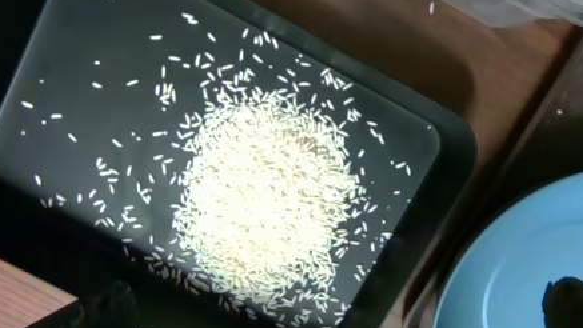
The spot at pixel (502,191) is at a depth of 25.2 centimeters.
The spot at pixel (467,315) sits 25.6 centimeters from the camera.
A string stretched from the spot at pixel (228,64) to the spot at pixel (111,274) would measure 14.9 centimeters.
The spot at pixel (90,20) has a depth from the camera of 26.7 centimeters.
